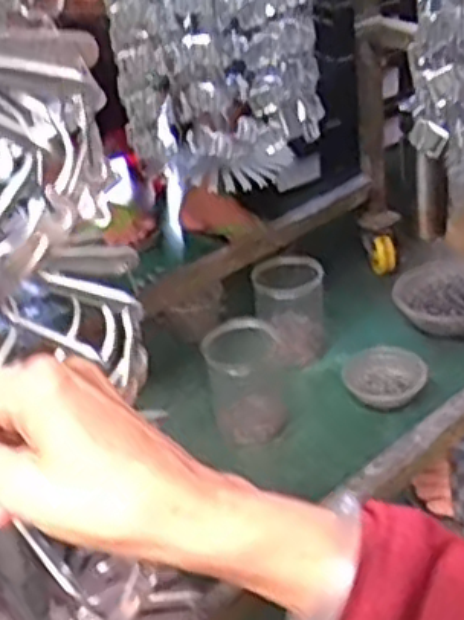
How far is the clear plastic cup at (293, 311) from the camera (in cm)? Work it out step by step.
Opposite edges: (288, 255), (292, 365)
True span ≈ 16.3 cm
Span in the image = √((292 - 288)² + (365 - 255)²) = 110 px
Focal length ≈ 880 px
Distance = focal length · true span / span in the image = 880 · 16.3 / 110 = 130.4 cm
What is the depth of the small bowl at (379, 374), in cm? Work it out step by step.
Opposite edges: (341, 376), (428, 376)
True span ≈ 12.2 cm
Span in the image = 428 - 341 = 87 px
Distance = focal length · true span / span in the image = 880 · 12.2 / 87 = 123.4 cm
